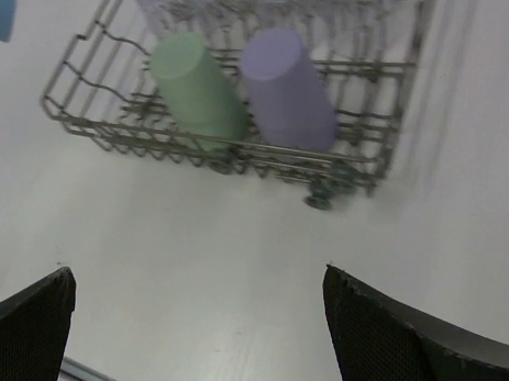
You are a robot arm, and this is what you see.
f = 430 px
Estimate how far from the lens the green cup near (202, 101) is. Use meters. Return JSON. -> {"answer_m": 0.447}
How much jaw opening does the green cup near (202, 101) require (meters)? Return JSON. -> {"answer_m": 0.070}
Camera distance of the dish rack near (100, 94) (meters)? Return JSON. -> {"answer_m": 0.663}
Give me the depth of the lilac-purple cup near (294, 111). Use meters. Return JSON. -> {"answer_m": 0.408}
How long is the green cup near (202, 101) at its longest point (meters)? Return JSON. -> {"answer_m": 0.122}
